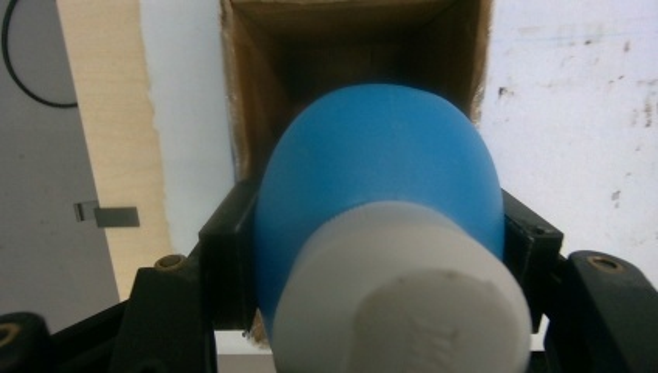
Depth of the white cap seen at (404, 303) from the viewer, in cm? 5.0 centimetres
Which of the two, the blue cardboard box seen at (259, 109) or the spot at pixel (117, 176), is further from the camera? the spot at pixel (117, 176)
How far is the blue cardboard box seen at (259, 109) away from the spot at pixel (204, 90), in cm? 15.7 centimetres
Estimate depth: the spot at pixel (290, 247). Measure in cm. 7.5 centimetres
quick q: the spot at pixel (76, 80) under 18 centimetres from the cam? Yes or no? no
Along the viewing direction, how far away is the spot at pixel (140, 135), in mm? 318 millimetres
